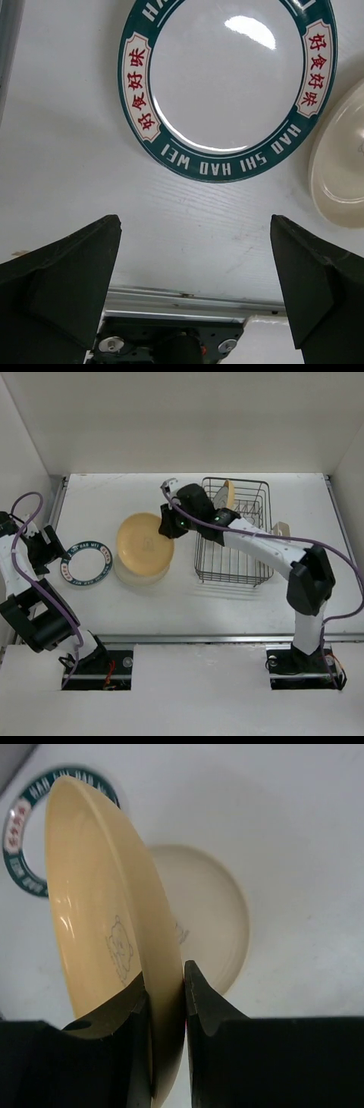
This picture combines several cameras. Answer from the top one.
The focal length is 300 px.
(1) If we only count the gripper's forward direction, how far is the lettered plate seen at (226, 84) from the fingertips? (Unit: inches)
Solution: About 5.5 in along the axis.
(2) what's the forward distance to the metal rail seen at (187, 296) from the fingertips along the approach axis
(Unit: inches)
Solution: 1.9 in.
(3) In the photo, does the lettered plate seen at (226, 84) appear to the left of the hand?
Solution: Nope
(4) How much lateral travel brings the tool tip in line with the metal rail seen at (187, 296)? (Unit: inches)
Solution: It's 0.6 in to the left.
